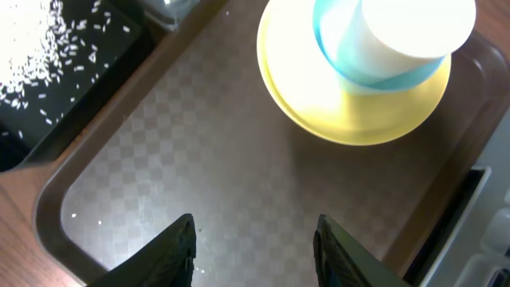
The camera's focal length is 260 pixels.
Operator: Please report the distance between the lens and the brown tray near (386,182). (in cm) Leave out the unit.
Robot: 24.8
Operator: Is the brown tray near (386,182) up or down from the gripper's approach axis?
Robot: down
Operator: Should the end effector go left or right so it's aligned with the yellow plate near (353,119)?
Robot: right
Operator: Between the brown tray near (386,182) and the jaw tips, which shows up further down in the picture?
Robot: the jaw tips
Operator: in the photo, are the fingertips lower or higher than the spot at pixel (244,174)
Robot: lower
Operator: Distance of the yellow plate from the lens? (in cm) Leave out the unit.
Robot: 24.8
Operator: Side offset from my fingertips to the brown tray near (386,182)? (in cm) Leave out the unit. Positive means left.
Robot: -12.9
